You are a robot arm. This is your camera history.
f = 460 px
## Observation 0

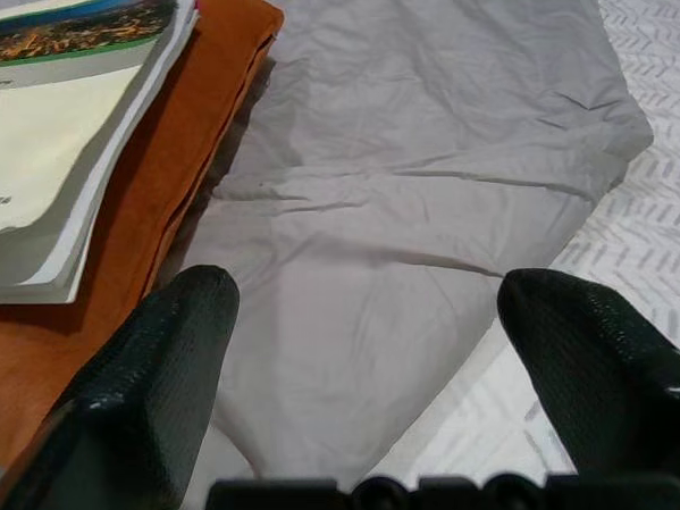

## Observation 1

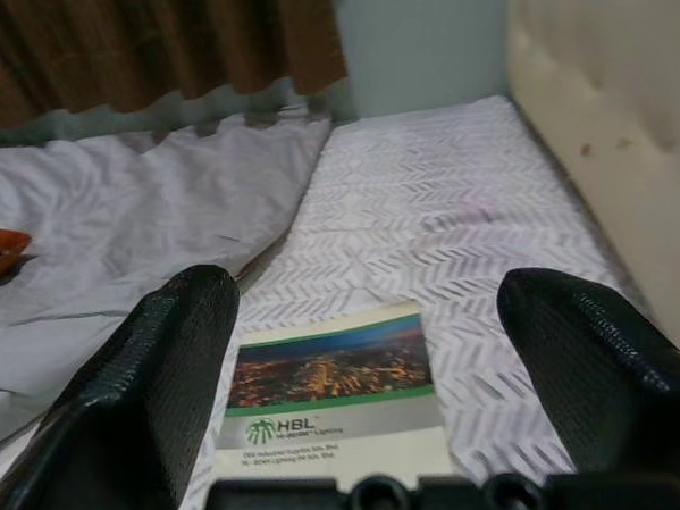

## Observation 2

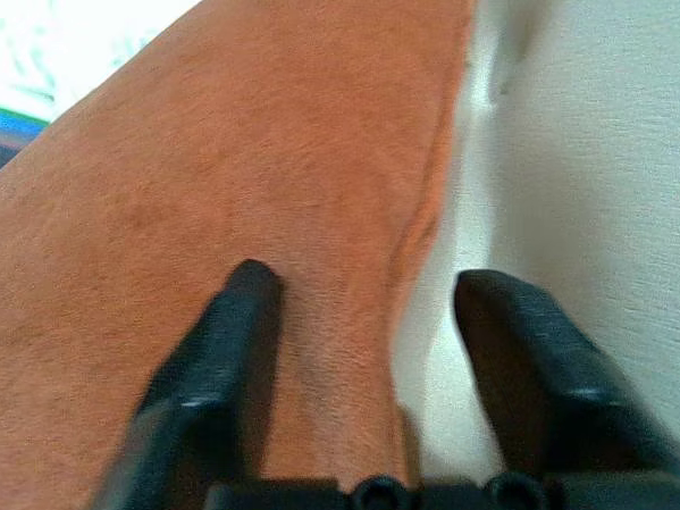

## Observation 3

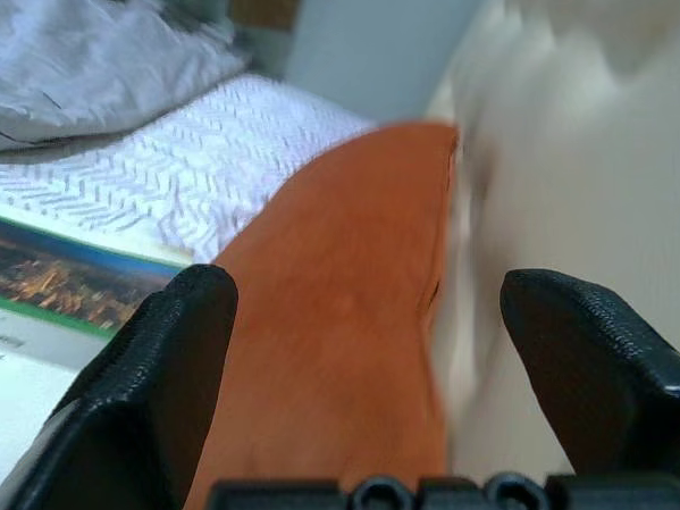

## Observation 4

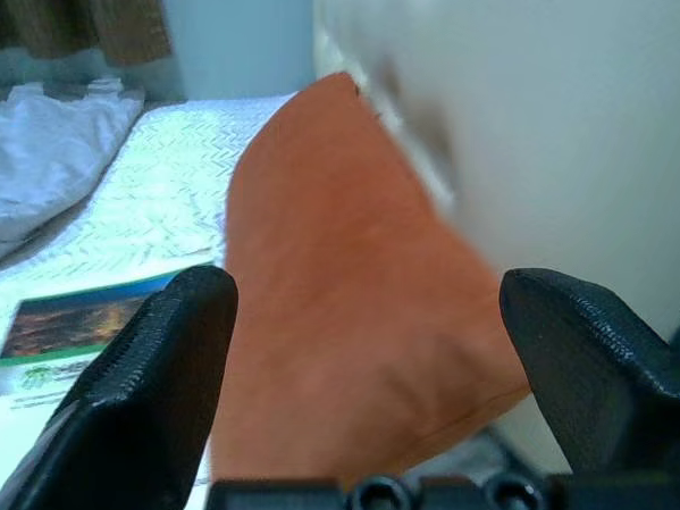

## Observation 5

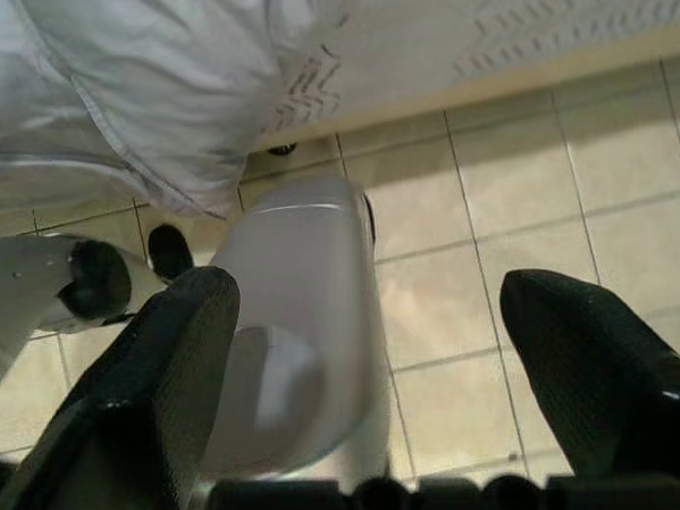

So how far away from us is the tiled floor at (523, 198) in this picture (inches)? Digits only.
29.5
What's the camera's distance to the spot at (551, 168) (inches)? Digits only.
29.5
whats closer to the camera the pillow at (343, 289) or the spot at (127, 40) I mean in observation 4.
pillow at (343, 289)
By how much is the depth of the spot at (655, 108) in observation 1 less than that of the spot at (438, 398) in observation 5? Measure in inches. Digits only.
15.0
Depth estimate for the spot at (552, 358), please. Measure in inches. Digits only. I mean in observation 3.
3.3
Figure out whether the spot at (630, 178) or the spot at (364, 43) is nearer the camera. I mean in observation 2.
spot at (630, 178)
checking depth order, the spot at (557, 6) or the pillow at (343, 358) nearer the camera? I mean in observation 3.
pillow at (343, 358)
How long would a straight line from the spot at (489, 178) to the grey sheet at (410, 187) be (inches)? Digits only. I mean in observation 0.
2.8
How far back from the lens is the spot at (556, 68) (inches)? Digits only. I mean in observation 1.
24.4
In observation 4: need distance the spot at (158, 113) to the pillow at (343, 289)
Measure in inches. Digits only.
34.4
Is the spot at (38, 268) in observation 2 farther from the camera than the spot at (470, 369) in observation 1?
no
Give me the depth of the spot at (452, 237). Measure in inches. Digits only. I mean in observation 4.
11.3
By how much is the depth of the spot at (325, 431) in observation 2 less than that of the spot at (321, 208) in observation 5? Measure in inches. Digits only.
6.1
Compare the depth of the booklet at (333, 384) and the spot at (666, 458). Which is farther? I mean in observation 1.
booklet at (333, 384)
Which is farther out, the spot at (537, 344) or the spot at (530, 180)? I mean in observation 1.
spot at (530, 180)
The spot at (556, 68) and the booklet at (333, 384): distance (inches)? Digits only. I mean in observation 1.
20.4
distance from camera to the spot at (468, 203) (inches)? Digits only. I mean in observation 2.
7.3
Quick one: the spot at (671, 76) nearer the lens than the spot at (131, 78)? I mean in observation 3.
yes
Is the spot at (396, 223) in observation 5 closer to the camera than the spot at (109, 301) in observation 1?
no
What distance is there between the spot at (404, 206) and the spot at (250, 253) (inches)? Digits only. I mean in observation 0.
5.1
